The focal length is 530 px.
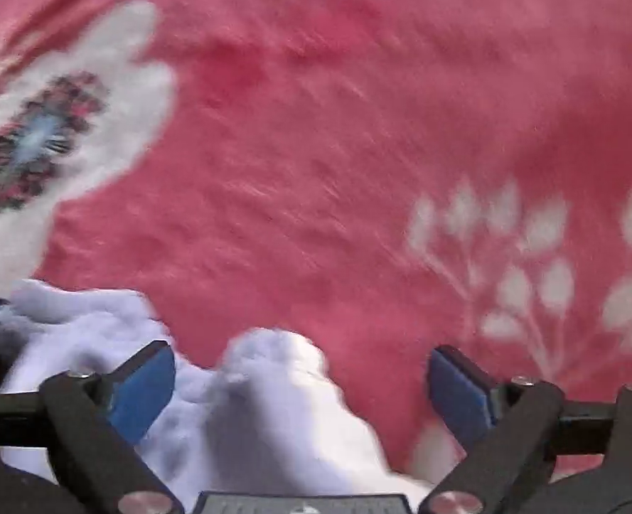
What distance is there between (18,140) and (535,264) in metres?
0.328

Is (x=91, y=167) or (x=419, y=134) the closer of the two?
(x=419, y=134)

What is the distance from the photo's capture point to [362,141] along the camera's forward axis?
0.204 meters

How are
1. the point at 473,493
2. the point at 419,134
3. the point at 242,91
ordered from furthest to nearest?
the point at 242,91 → the point at 419,134 → the point at 473,493

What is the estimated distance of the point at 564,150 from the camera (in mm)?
168

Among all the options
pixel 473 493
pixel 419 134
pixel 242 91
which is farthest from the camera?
pixel 242 91

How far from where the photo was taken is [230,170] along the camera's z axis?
0.738 feet

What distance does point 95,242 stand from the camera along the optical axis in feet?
0.789

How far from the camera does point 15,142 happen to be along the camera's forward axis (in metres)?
0.317

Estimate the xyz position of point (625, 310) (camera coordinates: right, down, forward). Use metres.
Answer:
(0.094, 0.017, 0.140)

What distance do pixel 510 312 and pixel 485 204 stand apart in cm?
3.9

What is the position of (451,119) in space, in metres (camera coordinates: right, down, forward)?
(0.052, -0.052, 0.192)

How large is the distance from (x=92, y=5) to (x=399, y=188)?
0.317 meters

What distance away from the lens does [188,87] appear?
0.263m

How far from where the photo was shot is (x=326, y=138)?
0.694 ft

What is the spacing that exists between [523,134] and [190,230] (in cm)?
13.9

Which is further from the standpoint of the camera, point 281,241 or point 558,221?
point 281,241

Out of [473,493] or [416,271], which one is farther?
[416,271]

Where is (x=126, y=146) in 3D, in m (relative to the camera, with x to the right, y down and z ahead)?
(-0.100, -0.058, 0.263)

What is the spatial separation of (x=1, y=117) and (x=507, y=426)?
0.403 m

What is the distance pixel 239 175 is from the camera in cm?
22.2

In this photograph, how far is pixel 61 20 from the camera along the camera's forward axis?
370 mm

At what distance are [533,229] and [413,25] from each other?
115 millimetres
